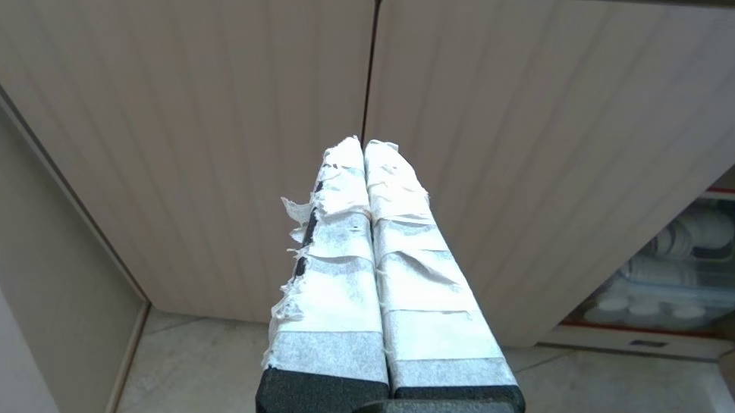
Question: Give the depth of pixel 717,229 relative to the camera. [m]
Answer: 1.066 metres

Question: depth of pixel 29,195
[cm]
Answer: 66.0 centimetres

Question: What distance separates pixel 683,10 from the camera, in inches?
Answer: 16.7 inches

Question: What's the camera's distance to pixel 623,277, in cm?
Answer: 97.3 centimetres

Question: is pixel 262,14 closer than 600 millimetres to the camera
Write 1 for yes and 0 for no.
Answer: 1

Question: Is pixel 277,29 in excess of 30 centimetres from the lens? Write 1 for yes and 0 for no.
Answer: 1

